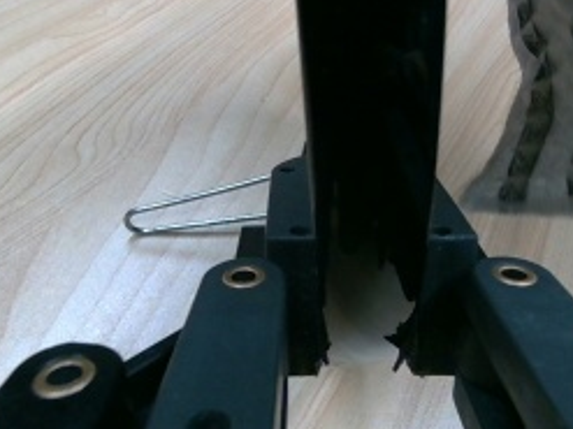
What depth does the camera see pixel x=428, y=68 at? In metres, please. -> I'd say 0.07 metres.
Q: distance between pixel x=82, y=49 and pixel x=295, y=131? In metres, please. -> ~0.13 metres
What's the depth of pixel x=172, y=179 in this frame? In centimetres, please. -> Looks like 22 centimetres.
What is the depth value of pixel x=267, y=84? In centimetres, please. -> Roughly 27 centimetres.
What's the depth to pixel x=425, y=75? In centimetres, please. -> Pixel x=425, y=75 sits about 7 centimetres away.
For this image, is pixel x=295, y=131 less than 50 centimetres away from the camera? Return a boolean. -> True
